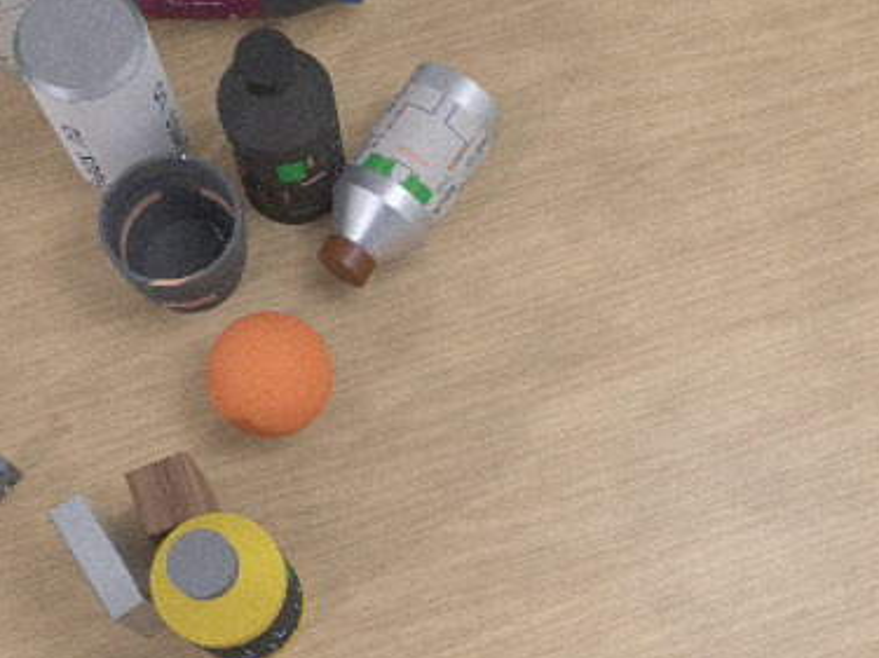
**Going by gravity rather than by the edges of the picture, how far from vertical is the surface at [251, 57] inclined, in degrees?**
90 deg

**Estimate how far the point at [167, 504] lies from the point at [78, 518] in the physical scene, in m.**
0.043 meters

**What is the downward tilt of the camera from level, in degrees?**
71 deg

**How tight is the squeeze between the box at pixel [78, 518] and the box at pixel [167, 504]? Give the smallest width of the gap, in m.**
0.014 meters

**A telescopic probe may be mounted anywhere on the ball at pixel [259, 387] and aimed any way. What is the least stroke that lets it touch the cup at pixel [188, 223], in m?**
0.021 meters

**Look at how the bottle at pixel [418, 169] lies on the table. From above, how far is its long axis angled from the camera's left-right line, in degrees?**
57 deg

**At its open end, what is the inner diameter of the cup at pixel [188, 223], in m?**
0.068 meters

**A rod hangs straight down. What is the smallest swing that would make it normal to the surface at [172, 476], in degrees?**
0 deg

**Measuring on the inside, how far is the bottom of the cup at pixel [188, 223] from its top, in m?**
0.062 meters

